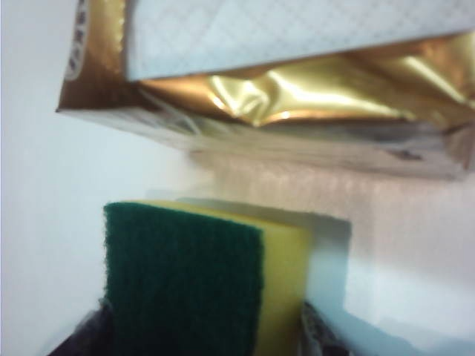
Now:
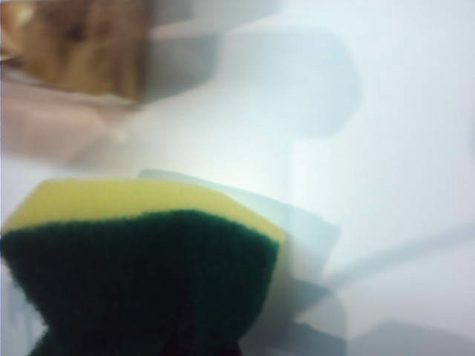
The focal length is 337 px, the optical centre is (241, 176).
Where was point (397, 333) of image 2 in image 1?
out of view
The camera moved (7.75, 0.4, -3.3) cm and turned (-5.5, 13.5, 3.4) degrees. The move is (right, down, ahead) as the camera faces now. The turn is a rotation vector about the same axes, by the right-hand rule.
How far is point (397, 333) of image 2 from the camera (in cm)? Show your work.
Match in image 1: out of view, so can't triangulate
Estimated depth ≈ 7.8 cm
